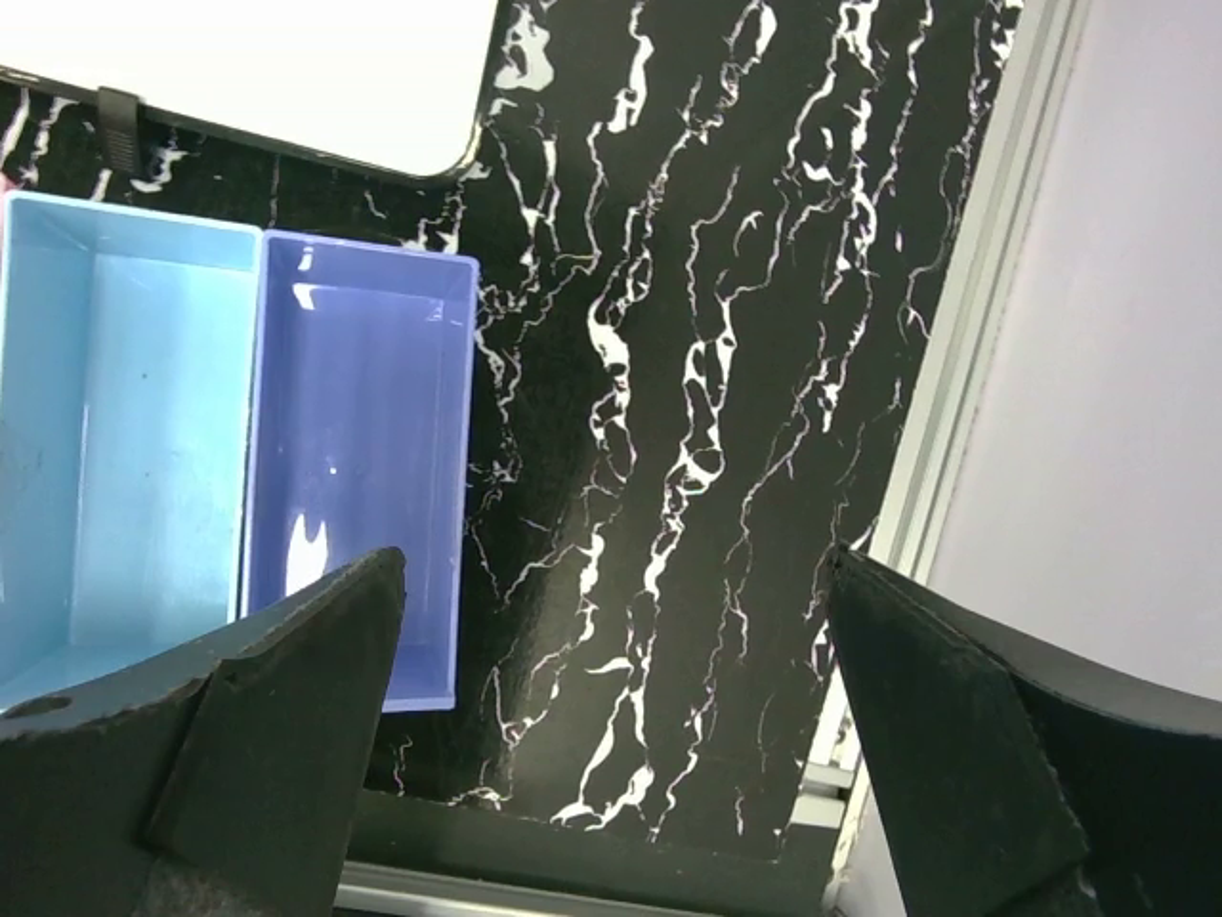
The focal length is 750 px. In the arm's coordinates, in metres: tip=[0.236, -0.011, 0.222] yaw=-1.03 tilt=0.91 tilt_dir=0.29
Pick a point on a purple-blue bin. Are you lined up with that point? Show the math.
Purple-blue bin: pixel (367, 325)
Going straight down, the gripper lands at: (477, 511)
Error right in the image ≈ -0.048 m
Error up in the image ≈ 0.083 m
Image right, in the arm's axes = (cos(yaw), sin(yaw)) = (cos(-1.03), sin(-1.03)) = (0.515, -0.857)
Image up, in the arm's axes = (-sin(yaw), cos(yaw)) = (0.857, 0.515)
Move = error right × image right + error up × image up = -0.048 × (0.515, -0.857) + 0.083 × (0.857, 0.515) = (0.046, 0.084) m
New position = tip + move = (0.236, -0.011) + (0.046, 0.084) = (0.282, 0.073) m
Distance to move = √(0.046² + 0.084²) = 0.096 m
Lined up (within 0.02 m)? 0.096 ≥ 0.02, so no
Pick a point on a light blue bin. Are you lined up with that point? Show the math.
Light blue bin: pixel (125, 304)
Going straight down, the gripper lands at: (477, 511)
Error right in the image ≈ -0.144 m
Error up in the image ≈ 0.087 m
Image right, in the arm's axes = (cos(yaw), sin(yaw)) = (cos(-1.03), sin(-1.03)) = (0.515, -0.857)
Image up, in the arm's axes = (-sin(yaw), cos(yaw)) = (0.857, 0.515)
Move = error right × image right + error up × image up = -0.144 × (0.515, -0.857) + 0.087 × (0.857, 0.515) = (0.000, 0.168) m
New position = tip + move = (0.236, -0.011) + (0.000, 0.168) = (0.236, 0.157) m
Distance to move = √(0.000² + 0.168²) = 0.168 m
Lined up (within 0.02 m)? 0.168 ≥ 0.02, so no
